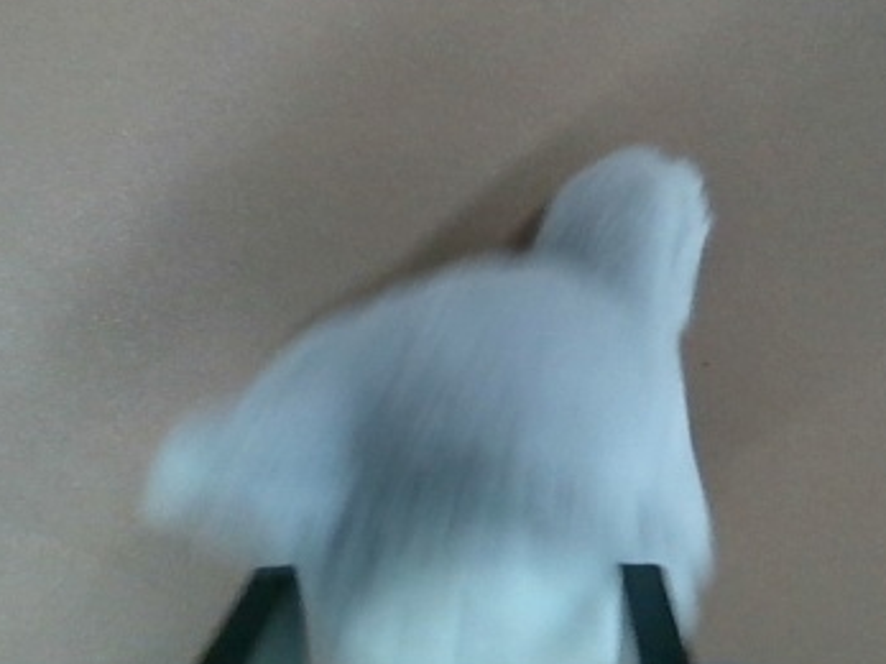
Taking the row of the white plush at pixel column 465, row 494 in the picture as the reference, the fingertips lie below it.
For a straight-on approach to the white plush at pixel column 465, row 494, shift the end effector 1 millimeter to the right and 18 millimeters up.
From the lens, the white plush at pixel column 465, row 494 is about 168 millimeters away.
